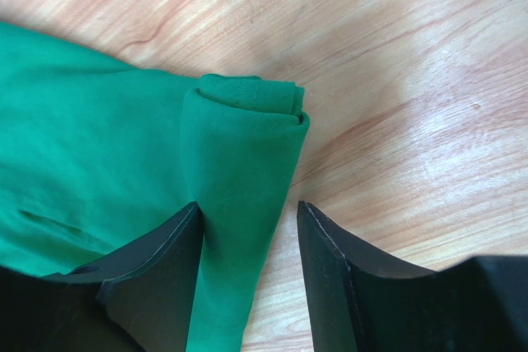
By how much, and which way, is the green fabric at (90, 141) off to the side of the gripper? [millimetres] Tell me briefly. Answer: Just about 89 millimetres to the left.
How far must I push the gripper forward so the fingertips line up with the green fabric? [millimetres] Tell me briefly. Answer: Around 44 millimetres to go.
